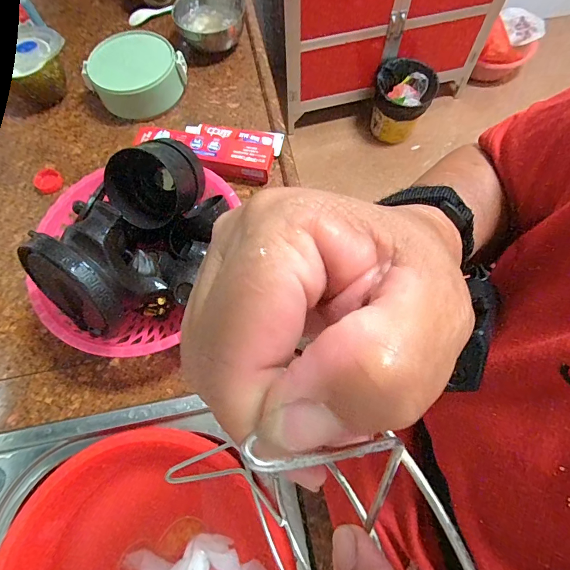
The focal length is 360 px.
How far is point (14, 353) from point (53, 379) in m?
0.069

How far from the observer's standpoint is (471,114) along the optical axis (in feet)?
4.949

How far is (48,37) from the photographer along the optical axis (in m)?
0.611

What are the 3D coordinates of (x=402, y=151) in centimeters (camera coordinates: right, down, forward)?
(47.5, -54.1, 145.2)

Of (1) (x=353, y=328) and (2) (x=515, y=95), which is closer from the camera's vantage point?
(1) (x=353, y=328)

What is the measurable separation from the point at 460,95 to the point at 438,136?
23.6cm

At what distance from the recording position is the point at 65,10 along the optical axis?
0.749 m

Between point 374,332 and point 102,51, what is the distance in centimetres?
73.2

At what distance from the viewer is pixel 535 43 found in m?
1.464

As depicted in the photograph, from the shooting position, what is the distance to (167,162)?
0.426 m

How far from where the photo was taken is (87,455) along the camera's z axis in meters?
0.440

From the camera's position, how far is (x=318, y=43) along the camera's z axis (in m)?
1.204

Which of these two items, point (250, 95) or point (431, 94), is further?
point (431, 94)

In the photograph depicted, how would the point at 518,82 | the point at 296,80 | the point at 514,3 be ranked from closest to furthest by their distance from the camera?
the point at 296,80, the point at 518,82, the point at 514,3

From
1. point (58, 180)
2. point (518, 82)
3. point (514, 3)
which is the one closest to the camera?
point (58, 180)

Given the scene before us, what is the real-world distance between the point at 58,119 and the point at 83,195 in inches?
10.66

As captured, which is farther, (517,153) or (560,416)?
(517,153)

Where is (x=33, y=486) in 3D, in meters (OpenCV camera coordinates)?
(-0.302, 0.242, 0.431)

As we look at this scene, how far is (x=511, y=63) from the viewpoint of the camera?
144.8 centimetres

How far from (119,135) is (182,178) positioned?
0.262 metres

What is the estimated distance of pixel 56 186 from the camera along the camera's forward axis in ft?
1.879

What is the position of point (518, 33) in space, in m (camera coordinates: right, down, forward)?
(0.938, -1.014, 1.447)

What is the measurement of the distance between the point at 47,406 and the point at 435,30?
153.9 cm
